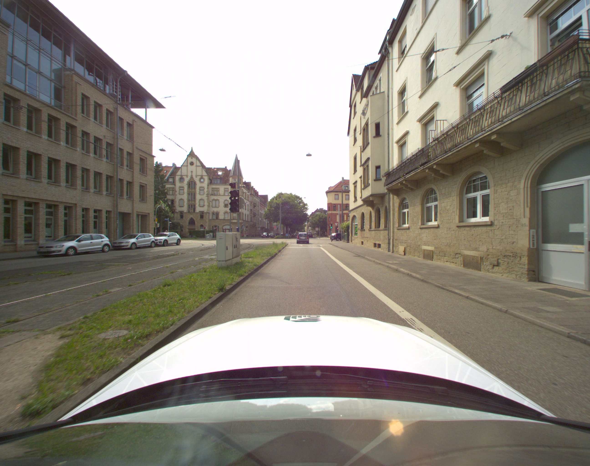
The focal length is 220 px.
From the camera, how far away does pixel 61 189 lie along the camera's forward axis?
17761 mm

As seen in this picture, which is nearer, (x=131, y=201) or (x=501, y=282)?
(x=501, y=282)

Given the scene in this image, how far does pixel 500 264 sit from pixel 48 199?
2772 centimetres

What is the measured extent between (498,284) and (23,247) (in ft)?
86.9

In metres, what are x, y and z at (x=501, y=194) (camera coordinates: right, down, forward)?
(6.70, -1.22, 7.30)

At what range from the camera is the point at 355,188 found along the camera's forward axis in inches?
1112

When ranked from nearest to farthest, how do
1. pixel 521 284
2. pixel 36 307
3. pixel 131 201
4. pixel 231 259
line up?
pixel 36 307
pixel 521 284
pixel 231 259
pixel 131 201

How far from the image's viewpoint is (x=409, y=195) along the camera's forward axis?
13.6 m

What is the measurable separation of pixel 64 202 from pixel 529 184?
93.3 ft

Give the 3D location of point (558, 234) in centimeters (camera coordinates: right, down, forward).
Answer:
(694, 9, 590)

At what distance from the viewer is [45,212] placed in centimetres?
1666

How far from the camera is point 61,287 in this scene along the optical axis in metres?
5.97

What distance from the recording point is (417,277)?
7.74 metres

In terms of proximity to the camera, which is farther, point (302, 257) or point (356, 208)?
point (356, 208)

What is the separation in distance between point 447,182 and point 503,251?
405 centimetres

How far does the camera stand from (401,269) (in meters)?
9.09

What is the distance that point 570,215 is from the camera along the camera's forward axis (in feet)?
18.3

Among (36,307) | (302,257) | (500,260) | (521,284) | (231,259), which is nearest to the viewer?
(36,307)

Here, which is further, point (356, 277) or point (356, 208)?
point (356, 208)

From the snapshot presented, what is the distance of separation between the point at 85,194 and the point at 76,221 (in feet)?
8.44

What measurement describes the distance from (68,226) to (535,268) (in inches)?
1150

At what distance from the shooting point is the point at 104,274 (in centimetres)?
786

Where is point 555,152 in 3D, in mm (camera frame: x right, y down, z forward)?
(6699, -2054, 5778)
